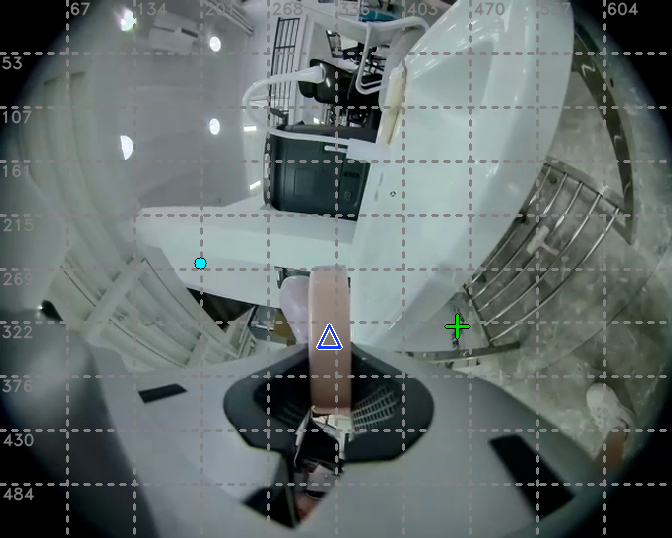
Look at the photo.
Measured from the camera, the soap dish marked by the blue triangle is 9 centimeters away.
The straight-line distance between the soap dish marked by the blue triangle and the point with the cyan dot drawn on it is 253 centimeters.
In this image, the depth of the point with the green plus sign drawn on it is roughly 81 centimeters.
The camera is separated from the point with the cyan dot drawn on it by 179 centimeters.
